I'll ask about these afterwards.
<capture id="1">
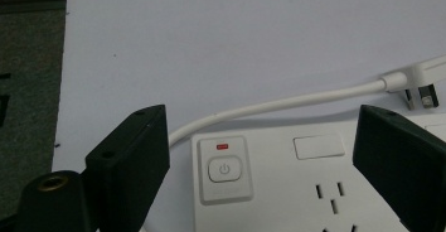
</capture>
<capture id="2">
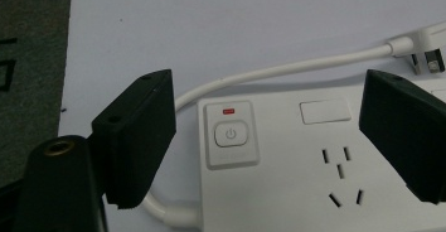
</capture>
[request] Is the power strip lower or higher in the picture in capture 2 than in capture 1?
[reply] Higher.
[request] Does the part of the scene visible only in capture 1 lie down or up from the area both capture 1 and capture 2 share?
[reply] Up.
